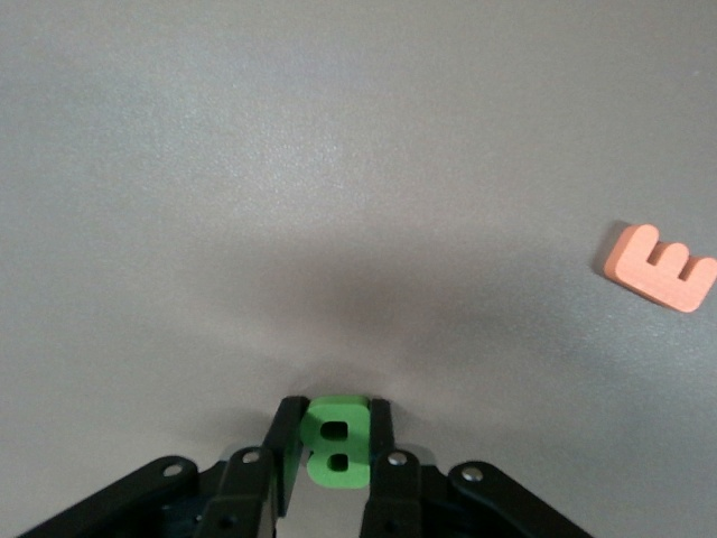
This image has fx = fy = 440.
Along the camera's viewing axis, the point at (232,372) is 157 millimeters out.
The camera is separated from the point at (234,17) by 145 millimeters.
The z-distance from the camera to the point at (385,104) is 147 millimeters.
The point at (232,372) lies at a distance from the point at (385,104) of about 109 millimeters.
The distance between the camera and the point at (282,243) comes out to 152 millimeters.
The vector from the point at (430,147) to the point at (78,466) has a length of 174 millimeters.
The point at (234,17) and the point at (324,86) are 38 millimeters apart.
